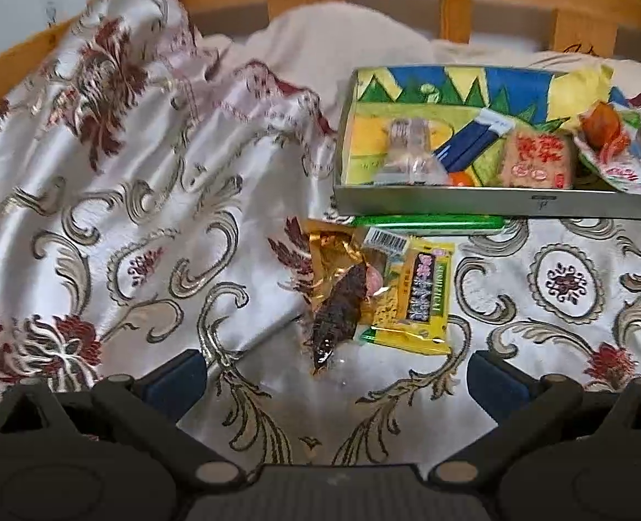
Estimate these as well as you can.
depth to the spot at pixel (165, 310)	26.0cm
less depth (the spot at pixel (517, 47) vs the spot at pixel (636, 314))	the spot at pixel (636, 314)
depth to the spot at pixel (322, 261)	31.7cm
point-to-point distance the spot at pixel (517, 47)–the spot at pixel (377, 52)	25.7cm
line length the spot at pixel (322, 261) to the spot at pixel (636, 314)	24.7cm
the spot at pixel (377, 52) depth (from camera)	49.0cm
the spot at pixel (200, 403)/the spot at pixel (109, 162) farther from lens	the spot at pixel (109, 162)
